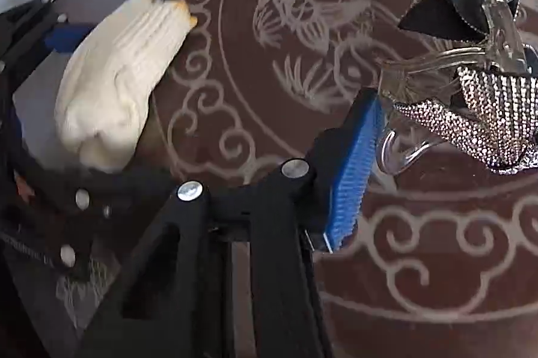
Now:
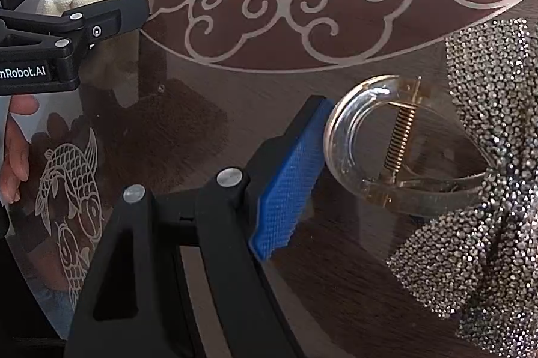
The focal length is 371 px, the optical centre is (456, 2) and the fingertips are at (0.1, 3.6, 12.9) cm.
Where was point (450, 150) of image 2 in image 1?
out of view
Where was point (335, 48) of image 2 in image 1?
[422, 297]
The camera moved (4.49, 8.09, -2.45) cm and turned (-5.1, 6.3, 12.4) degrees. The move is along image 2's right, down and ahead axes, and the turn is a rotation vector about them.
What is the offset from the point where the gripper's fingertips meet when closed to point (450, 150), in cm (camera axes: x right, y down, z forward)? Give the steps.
In image 1: out of view, so can't triangulate
Estimated depth ~ 11.1 cm
Right of the camera ~ -0.2 cm
Down from the camera ~ 4.7 cm
From the fingertips = (right, down, depth) - fingertips = (-0.2, 4.7, 11.1) - (0.1, 3.6, 12.9) = (-0.3, 1.1, -1.8) cm
Between the fingers? yes
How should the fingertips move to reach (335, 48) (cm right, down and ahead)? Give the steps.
In image 1: (422, 297)
Lens distortion: too large to triangulate
Estimated depth ~ 13.4 cm
Right of the camera ~ -4.6 cm
Down from the camera ~ 1.8 cm
From the fingertips = (right, down, depth) - fingertips = (-4.6, 1.8, 13.4) - (0.1, 3.6, 12.9) = (-4.7, -1.8, 0.5) cm
Between the fingers? maybe
